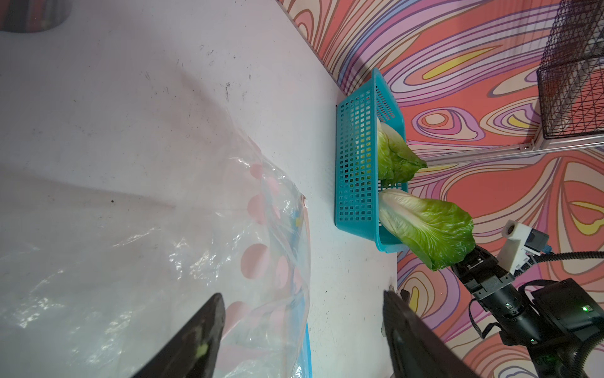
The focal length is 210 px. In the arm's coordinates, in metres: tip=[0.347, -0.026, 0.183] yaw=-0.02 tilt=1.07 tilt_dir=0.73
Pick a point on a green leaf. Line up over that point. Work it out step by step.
Green leaf: at (431, 225)
Going straight down, the gripper lands at: (157, 264)
Offset right in the picture ≈ 0.389 m
Offset up in the picture ≈ 0.033 m
Picture right, in the arm's axes = (cos(yaw), sin(yaw)) = (cos(-0.02), sin(-0.02)) = (1.000, -0.020)
Picture up, in the arm's axes = (-sin(yaw), cos(yaw)) = (0.020, 1.000)
Move = offset right * picture right + offset up * picture up = 0.389 * (1.000, -0.020) + 0.033 * (0.020, 1.000) = (0.390, 0.025) m
Target = tip + move = (0.347, -0.026) + (0.390, 0.025) = (0.737, -0.001) m
Distance to move = sqrt(0.390^2 + 0.025^2) = 0.391 m
Lined up before moving (within 0.02 m)? 0.391 >= 0.02, so no
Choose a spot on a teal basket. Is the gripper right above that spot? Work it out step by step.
Teal basket: at (370, 104)
Going straight down, the gripper lands at: (157, 264)
Offset right in the picture ≈ 0.317 m
Offset up in the picture ≈ 0.258 m
Picture right, in the arm's axes = (cos(yaw), sin(yaw)) = (cos(-0.02), sin(-0.02)) = (1.000, -0.020)
Picture up, in the arm's axes = (-sin(yaw), cos(yaw)) = (0.020, 1.000)
Move = offset right * picture right + offset up * picture up = 0.317 * (1.000, -0.020) + 0.258 * (0.020, 1.000) = (0.322, 0.252) m
Target = tip + move = (0.347, -0.026) + (0.322, 0.252) = (0.669, 0.226) m
Distance to move = sqrt(0.322^2 + 0.252^2) = 0.409 m
Lined up (within 0.02 m)? 0.409 >= 0.02, so no
